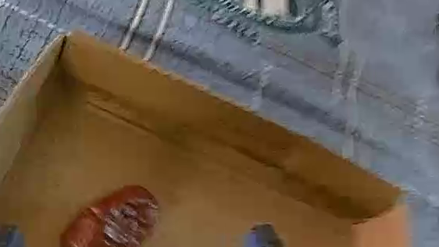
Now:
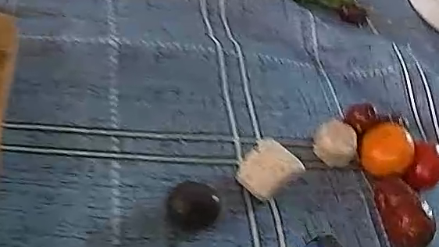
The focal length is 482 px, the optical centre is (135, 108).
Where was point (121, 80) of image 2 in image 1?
[434, 242]
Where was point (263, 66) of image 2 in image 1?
out of view
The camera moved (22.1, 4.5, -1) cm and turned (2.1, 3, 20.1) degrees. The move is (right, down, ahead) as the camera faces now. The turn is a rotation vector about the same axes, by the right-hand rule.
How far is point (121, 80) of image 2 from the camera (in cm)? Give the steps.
Same point in image 1: (434, 242)
Lens distortion: too large to triangulate
Estimated depth ~ 29.5 cm
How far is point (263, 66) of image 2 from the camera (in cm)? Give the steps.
Same point in image 1: out of view, so can't triangulate
Estimated depth ~ 32.2 cm
